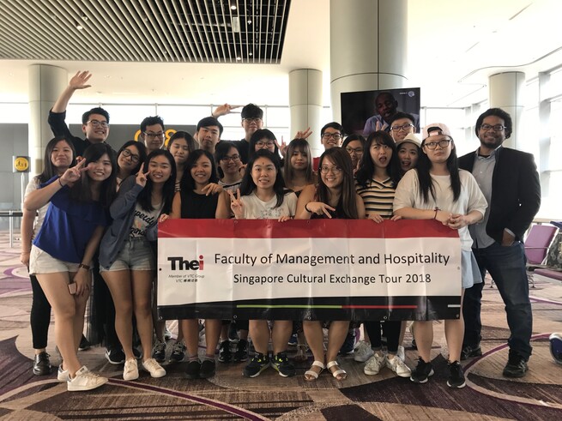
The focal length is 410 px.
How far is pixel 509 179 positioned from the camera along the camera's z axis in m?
3.17

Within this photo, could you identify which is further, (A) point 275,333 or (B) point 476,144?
(B) point 476,144

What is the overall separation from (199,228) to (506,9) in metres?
9.60

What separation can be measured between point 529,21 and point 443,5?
2.52 m

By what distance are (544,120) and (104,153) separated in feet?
49.6

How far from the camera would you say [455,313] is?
9.62 feet

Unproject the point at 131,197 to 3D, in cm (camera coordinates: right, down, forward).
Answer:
(-107, -9, 296)

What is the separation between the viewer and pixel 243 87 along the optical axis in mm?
15945

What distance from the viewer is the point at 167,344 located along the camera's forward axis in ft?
12.6

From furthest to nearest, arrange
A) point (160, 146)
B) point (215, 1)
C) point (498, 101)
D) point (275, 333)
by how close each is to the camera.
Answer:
point (498, 101), point (215, 1), point (160, 146), point (275, 333)

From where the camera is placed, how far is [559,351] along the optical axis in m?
3.22

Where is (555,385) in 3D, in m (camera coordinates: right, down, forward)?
(1.92, 1.22, 2.88)

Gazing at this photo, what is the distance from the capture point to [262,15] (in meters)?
9.70

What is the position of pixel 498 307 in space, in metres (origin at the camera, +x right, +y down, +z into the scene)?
(2.77, 1.23, 5.24)

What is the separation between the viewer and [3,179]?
19.7 meters

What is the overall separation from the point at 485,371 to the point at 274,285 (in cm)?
175

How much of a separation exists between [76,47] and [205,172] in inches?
417

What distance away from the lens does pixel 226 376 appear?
3047 millimetres

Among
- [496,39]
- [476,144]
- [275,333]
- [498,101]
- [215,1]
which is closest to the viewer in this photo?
[275,333]

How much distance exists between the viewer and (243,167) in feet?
12.3

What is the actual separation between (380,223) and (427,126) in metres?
0.79

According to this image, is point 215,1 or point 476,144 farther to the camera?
point 476,144

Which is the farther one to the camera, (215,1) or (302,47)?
(302,47)
